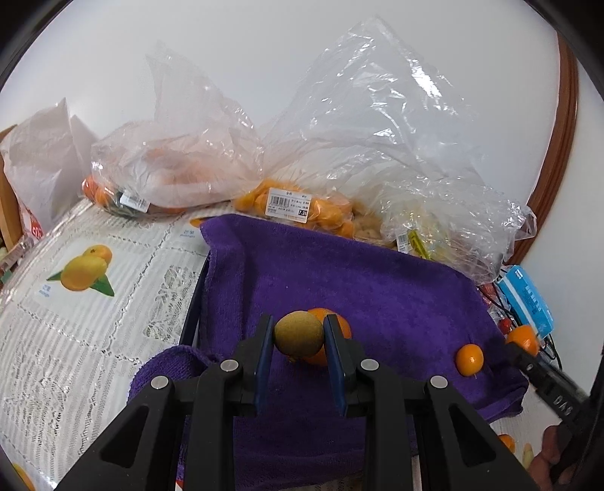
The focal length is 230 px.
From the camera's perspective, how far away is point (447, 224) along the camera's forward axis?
0.26 m

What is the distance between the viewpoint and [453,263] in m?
0.28

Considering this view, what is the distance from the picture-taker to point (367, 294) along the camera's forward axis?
0.24 meters

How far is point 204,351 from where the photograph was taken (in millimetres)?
132

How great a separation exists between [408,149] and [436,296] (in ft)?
0.73

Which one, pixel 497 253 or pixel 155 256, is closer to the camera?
pixel 155 256

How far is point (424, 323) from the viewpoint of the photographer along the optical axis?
0.736ft

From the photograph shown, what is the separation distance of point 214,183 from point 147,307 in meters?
0.12

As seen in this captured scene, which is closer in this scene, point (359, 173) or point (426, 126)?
point (426, 126)

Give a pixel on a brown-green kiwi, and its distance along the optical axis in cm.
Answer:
(298, 334), 10.6 cm

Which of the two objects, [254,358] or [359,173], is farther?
[359,173]

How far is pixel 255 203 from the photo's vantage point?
29.0cm

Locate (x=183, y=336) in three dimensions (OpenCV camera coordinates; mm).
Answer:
(-63, 41, 112)

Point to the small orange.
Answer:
(469, 360)

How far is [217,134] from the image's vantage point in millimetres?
166

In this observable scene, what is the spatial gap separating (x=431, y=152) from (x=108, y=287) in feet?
0.88

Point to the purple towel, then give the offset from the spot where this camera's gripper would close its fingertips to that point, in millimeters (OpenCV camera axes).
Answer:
(378, 272), offset (93, -23, 128)

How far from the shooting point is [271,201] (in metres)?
0.29

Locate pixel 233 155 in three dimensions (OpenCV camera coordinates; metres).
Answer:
(-0.055, -0.092, 0.179)

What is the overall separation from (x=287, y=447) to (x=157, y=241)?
0.710 ft
